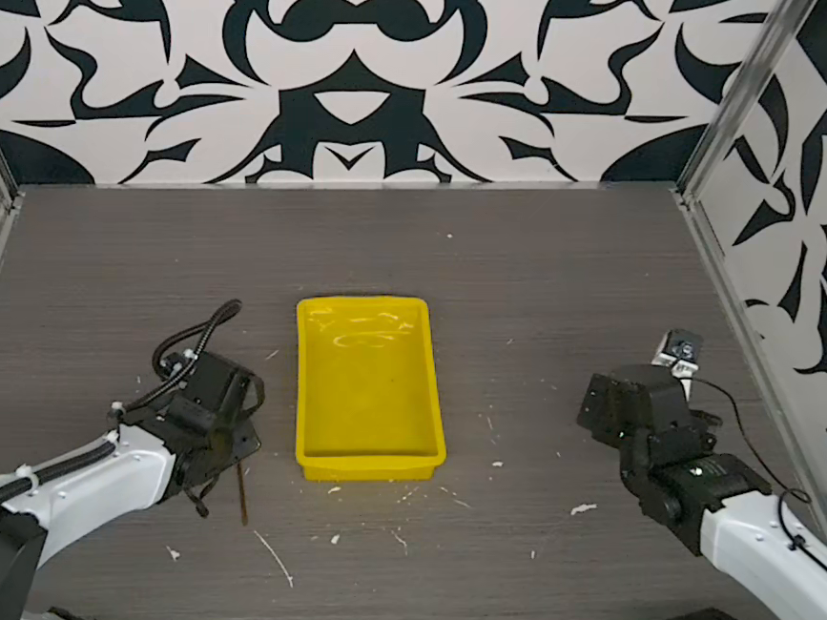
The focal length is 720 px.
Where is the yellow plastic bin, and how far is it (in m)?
(368, 403), 0.971 m
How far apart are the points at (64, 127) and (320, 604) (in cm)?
82.2
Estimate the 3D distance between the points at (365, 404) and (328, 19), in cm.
55.4
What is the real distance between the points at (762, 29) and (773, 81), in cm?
8.0
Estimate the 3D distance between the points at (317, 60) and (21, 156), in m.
0.54
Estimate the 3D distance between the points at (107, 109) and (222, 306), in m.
0.57
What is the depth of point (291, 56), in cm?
109.1
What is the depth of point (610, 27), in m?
1.05
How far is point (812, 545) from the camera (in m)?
0.53
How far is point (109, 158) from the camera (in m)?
1.24
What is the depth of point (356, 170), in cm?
126.7
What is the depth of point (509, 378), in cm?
101.2
